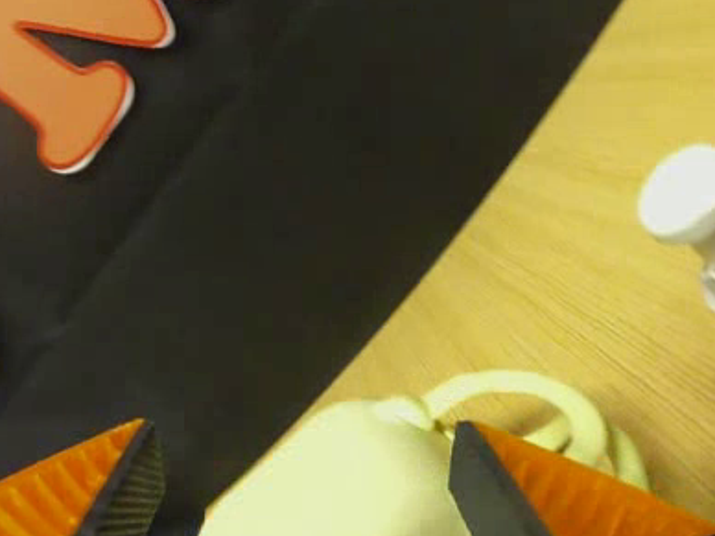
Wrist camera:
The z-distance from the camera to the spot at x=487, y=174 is 65.4 cm.
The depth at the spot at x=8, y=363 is 57.7 cm.
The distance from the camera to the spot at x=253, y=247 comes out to 61.6 cm.
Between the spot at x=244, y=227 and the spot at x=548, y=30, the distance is 41.5 cm.
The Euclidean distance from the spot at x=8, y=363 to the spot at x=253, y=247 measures 32.3 cm.
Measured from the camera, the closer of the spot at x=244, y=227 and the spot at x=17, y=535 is the spot at x=17, y=535.
